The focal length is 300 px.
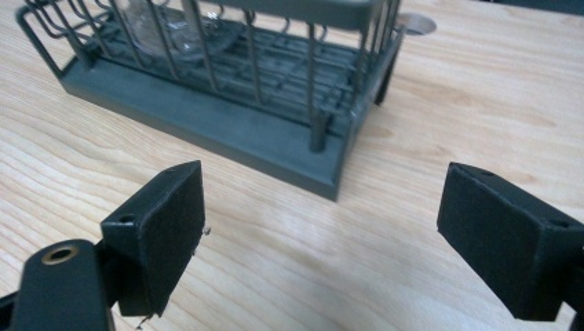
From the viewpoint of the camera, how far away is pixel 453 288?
13.6 centimetres

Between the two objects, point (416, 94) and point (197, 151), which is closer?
point (197, 151)

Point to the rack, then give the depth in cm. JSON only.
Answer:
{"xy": [276, 130], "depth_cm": 17.8}

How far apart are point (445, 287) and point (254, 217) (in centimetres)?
9.8

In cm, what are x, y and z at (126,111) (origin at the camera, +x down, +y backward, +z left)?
(-3.8, -21.1, 11.7)

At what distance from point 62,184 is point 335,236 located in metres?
0.163

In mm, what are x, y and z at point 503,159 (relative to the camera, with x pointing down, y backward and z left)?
(-4, -184, -131)

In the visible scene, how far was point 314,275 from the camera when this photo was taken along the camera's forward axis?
141 mm

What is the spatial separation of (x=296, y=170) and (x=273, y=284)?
6.0cm

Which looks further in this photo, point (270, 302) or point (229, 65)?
point (229, 65)

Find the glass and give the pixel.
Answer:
(165, 32)

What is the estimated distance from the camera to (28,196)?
6.77 inches

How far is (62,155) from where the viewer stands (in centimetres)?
19.3

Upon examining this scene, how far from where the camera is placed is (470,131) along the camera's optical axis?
7.86 inches

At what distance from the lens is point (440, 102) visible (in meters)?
0.219

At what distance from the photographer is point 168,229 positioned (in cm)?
7.3

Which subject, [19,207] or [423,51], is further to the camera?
[423,51]

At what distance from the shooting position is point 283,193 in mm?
170
